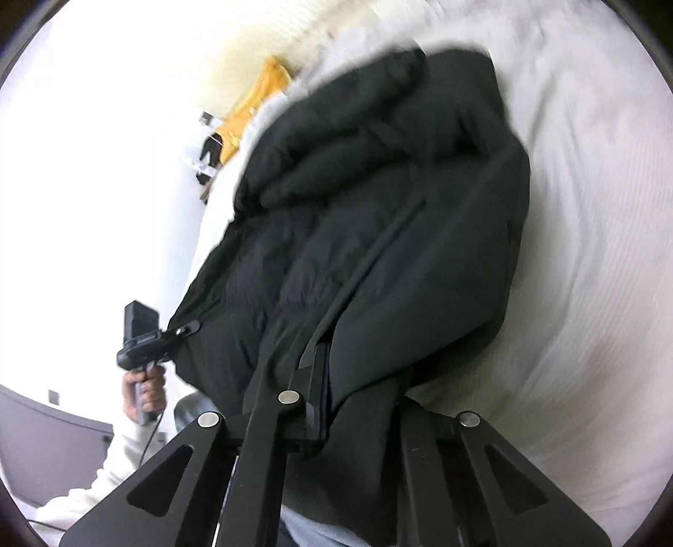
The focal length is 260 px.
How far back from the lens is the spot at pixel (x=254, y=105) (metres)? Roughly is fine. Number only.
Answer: 1.05
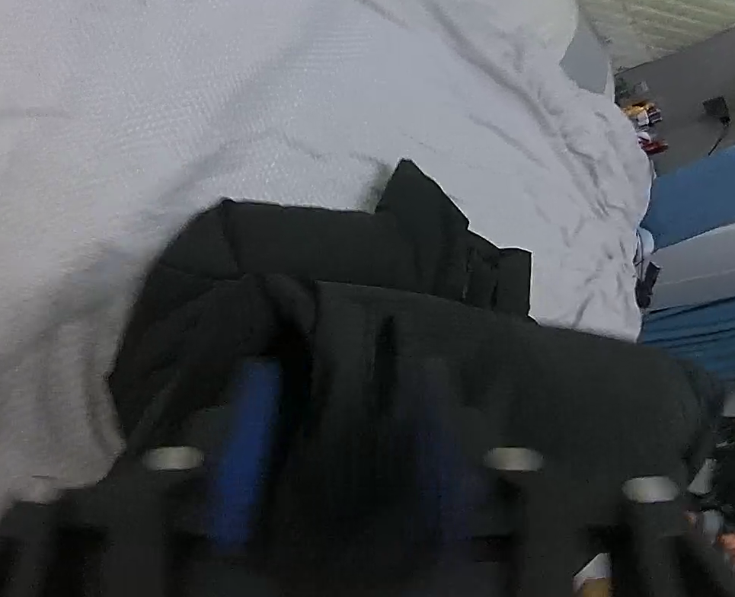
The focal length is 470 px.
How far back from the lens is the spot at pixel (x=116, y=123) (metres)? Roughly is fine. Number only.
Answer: 0.29
